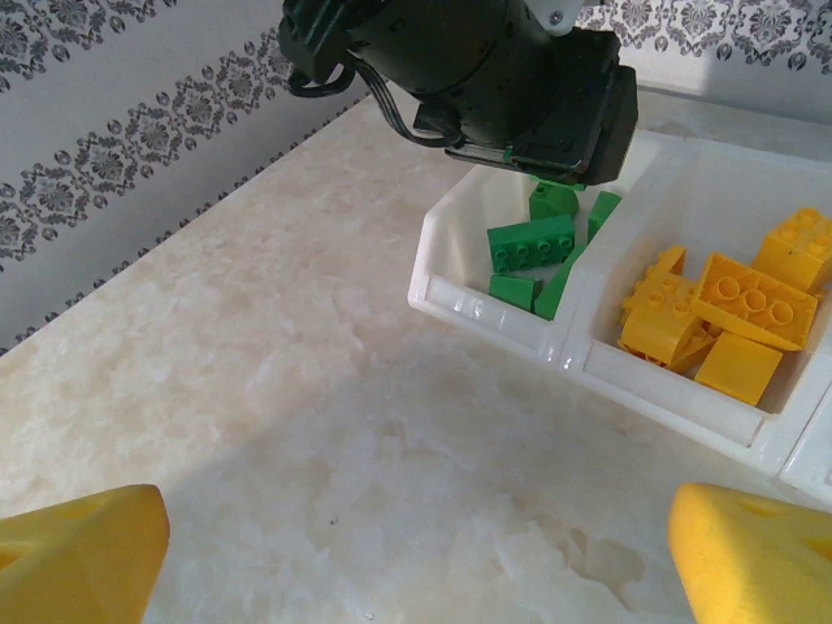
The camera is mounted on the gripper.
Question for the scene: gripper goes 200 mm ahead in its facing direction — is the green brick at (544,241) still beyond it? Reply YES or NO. YES
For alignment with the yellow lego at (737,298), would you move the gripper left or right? Easy: right.
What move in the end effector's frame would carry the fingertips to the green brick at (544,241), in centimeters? Shift 9.5 cm to the right, 4.2 cm down and 29.7 cm forward.
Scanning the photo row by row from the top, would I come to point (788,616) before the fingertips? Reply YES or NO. NO.
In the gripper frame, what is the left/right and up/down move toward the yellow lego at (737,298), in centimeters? In the gripper's own frame, pointing the fingers straight at the yellow lego at (737,298) calls for a shift of 17.9 cm to the right and 4.1 cm down.
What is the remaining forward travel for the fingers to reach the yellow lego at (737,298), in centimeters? Something like 18.9 cm.
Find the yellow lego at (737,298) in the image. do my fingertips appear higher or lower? In the image, the fingertips appear lower than the yellow lego at (737,298).
